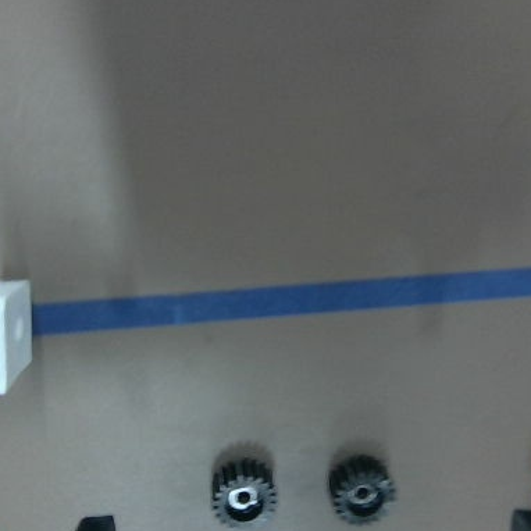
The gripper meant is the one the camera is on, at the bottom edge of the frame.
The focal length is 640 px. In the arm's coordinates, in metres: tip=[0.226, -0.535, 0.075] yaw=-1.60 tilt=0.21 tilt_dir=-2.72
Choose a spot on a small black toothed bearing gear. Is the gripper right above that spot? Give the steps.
Small black toothed bearing gear: pixel (362, 488)
Spot straight below the gripper: (274, 394)
Offset right in the picture ≈ 0.034 m
Offset up in the picture ≈ -0.041 m
Picture right, in the arm's axes = (cos(yaw), sin(yaw)) = (cos(-1.60), sin(-1.60)) = (-0.029, -1.000)
Picture up, in the arm's axes = (-sin(yaw), cos(yaw)) = (1.000, -0.029)
Move = offset right × picture right + offset up × picture up = 0.034 × (-0.029, -1.000) + (-0.041) × (1.000, -0.029) = (-0.042, -0.033) m
New position = tip + move = (0.226, -0.535) + (-0.042, -0.033) = (0.184, -0.568) m
Length of the move = √((-0.042)² + (-0.033)²) = 0.053 m
Lined up (within 0.02 m)? 0.053 ≥ 0.02, so no
